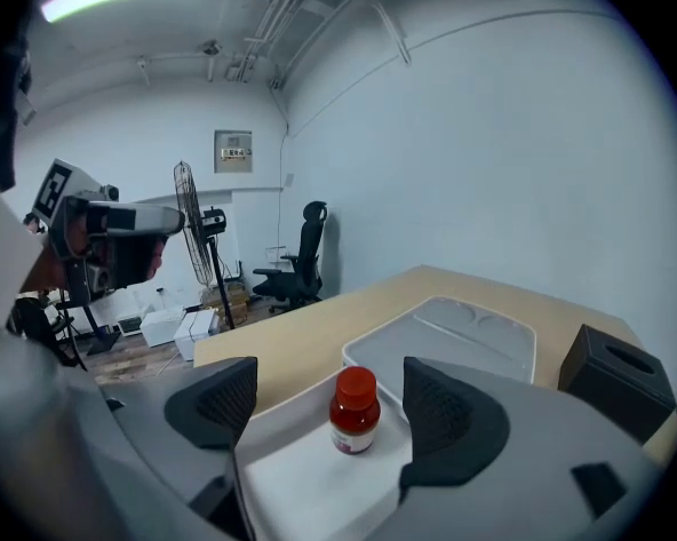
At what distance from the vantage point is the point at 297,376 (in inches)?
9.58

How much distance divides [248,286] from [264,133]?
6.670 ft

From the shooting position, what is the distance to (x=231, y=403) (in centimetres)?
5.3

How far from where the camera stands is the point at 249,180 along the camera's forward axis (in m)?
1.824

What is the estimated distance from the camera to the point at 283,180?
6.756 ft

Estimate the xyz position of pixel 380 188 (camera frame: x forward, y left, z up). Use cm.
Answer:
(108.8, -28.3, 55.2)

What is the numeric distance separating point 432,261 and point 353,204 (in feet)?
2.430

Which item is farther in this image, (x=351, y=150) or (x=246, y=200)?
(x=246, y=200)

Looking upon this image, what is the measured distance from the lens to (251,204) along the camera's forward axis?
1932 mm

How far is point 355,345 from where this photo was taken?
212 millimetres

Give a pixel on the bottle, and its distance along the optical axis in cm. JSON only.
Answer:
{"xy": [353, 411], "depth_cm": 11.3}

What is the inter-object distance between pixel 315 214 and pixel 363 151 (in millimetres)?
602

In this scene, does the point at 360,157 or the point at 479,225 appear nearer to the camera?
the point at 479,225

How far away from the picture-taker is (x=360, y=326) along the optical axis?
0.384m

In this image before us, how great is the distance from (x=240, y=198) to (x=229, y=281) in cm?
103.3

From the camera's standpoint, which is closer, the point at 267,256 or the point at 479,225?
the point at 479,225

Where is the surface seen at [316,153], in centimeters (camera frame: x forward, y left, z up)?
(153.1, 21.0, 116.8)

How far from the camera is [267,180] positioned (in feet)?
6.381
